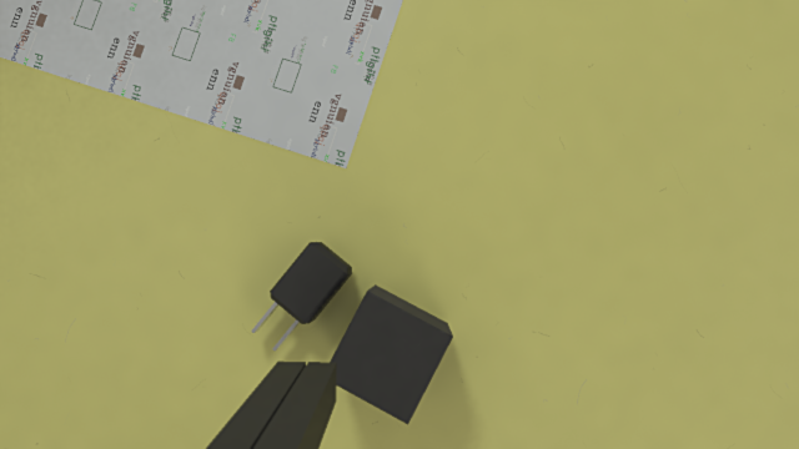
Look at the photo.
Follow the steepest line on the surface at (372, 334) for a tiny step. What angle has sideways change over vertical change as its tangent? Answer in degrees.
~90°
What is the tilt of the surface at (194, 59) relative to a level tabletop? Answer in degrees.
~0°
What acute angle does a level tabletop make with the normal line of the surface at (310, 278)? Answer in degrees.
~90°
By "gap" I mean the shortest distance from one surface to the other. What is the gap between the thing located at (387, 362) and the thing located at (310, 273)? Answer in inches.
~0.5in
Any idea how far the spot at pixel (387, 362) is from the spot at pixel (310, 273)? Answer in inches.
~2.1in
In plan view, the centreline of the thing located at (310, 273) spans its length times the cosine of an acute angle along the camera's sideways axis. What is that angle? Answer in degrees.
~51°
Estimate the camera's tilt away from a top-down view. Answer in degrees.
~4°
